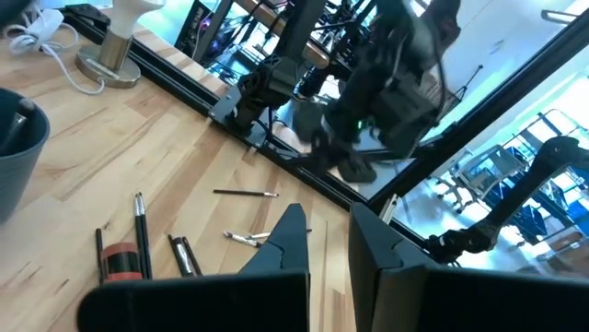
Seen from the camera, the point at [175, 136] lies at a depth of 52.5 cm.
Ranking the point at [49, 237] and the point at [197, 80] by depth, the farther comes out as the point at [197, 80].
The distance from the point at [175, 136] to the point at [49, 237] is 25.8 cm.
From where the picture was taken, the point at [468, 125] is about 56.0 cm away.
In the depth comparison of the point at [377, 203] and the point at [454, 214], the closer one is the point at [377, 203].
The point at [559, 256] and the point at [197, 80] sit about 532.2 cm from each other.
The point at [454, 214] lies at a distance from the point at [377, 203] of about 356.2 cm.
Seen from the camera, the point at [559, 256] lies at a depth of 407.1 cm.
